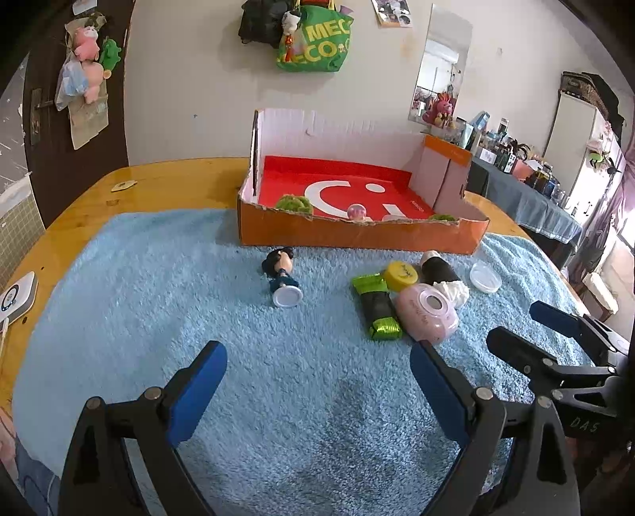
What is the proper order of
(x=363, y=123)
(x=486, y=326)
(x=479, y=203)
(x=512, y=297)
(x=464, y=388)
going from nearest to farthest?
(x=464, y=388), (x=486, y=326), (x=512, y=297), (x=363, y=123), (x=479, y=203)

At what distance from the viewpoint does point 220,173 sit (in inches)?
14.40

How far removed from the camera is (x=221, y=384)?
0.408 ft

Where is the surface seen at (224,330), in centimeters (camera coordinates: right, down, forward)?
(-6.3, 3.7, 15.1)

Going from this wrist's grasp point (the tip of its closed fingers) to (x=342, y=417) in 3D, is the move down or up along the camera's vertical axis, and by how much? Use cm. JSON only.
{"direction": "down", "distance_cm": 4.5}

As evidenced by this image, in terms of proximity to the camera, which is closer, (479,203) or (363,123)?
(363,123)

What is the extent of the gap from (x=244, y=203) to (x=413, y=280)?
0.155m

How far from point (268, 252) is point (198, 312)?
3.39 inches

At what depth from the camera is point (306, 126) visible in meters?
0.321

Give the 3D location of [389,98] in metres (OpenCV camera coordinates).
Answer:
(0.393, -0.974, 1.046)

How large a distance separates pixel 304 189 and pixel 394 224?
0.546 ft

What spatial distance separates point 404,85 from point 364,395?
148.0 centimetres

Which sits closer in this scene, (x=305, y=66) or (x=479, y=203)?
(x=479, y=203)

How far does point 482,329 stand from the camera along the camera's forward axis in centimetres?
17.8

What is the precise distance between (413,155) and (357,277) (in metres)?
0.296

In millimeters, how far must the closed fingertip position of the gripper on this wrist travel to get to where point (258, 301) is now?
63

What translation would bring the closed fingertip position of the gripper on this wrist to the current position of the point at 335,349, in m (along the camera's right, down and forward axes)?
(0.012, 0.014, 0.023)

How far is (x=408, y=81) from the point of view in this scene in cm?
96.2

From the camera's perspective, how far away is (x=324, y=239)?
0.715 ft

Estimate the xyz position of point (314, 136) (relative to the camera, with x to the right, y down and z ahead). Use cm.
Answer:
(-0.6, -21.4, 33.4)

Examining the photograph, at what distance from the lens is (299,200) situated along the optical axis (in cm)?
22.5

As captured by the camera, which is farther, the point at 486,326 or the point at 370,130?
the point at 370,130

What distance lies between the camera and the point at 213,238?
22.0 centimetres

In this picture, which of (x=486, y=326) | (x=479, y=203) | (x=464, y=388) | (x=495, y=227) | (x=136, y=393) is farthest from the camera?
(x=479, y=203)

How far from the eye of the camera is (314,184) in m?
0.343

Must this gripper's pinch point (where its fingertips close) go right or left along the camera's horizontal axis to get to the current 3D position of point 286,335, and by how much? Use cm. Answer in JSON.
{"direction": "left", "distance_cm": 2.0}

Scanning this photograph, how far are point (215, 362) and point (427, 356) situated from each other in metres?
0.092
